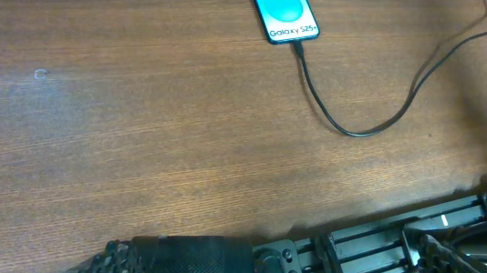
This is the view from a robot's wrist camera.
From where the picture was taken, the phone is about 40 centimeters away.
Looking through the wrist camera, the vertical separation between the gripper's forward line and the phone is 6 centimeters up.
